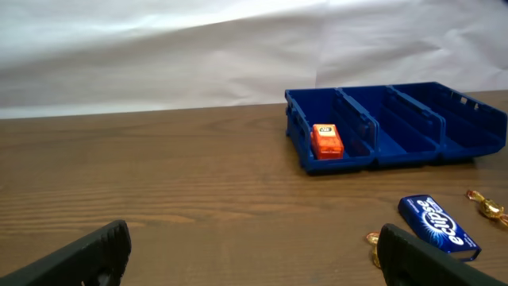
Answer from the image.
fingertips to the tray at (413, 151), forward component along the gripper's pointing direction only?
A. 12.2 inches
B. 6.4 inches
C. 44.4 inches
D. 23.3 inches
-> A
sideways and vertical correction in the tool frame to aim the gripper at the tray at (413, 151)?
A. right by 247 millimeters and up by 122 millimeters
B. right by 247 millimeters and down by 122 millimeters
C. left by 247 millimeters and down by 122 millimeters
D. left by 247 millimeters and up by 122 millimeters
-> B
